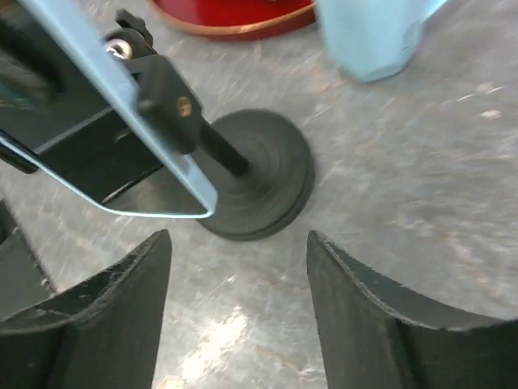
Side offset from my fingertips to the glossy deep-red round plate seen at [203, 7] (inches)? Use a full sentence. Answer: Centering the tool tip on the glossy deep-red round plate calls for a sideways translation of 1.7 in left.
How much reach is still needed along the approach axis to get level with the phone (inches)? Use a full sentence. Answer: In the gripper's forward direction, the gap from the tips to the phone measures 0.7 in.
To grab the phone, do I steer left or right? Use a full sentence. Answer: Horizontally, the phone is offset from the gripper to the left.
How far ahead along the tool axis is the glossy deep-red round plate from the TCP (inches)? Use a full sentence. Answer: Ignoring sideways offset, the glossy deep-red round plate is ahead of the fingertips along the gripper's pointing direction by 14.1 in.
